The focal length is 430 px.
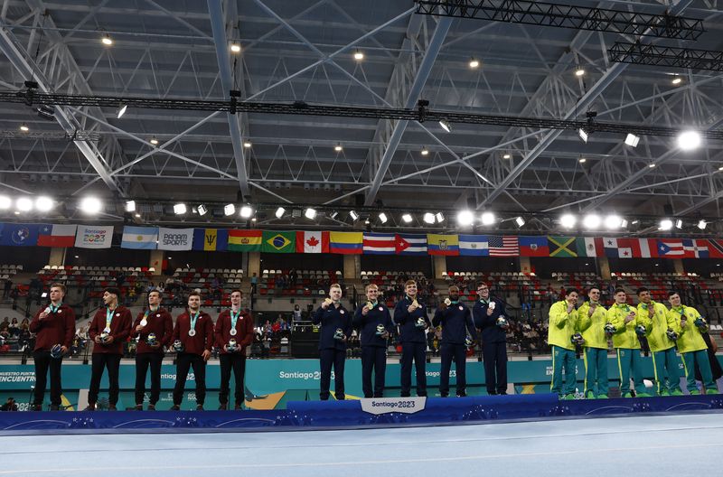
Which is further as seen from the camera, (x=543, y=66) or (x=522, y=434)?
(x=543, y=66)

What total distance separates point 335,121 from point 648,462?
13990 millimetres

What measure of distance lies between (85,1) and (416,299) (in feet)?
34.4

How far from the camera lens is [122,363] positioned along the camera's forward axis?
10719 mm

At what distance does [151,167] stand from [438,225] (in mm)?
14392

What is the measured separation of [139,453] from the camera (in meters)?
3.46

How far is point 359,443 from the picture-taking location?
4008 mm

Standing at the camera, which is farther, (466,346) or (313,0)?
(313,0)

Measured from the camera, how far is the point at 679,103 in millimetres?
14078

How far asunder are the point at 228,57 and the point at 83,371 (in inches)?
310

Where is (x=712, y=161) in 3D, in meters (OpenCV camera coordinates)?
(13.57, -2.99, 16.45)

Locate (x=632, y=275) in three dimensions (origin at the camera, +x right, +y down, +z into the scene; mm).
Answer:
(15204, 2107, 23906)

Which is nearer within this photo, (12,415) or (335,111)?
(12,415)

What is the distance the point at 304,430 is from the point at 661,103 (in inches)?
613

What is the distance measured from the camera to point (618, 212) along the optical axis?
24.5m

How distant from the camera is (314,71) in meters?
12.3

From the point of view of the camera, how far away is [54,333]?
5.97 meters

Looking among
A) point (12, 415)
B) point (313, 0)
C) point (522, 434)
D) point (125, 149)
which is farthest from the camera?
point (125, 149)

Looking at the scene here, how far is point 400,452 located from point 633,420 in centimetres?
347

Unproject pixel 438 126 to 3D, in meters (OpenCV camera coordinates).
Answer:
(2.82, -4.10, 15.52)

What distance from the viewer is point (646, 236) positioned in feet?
78.5

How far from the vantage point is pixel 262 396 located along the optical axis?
9.74 meters

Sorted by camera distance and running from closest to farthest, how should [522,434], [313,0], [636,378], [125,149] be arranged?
[522,434] < [636,378] < [313,0] < [125,149]
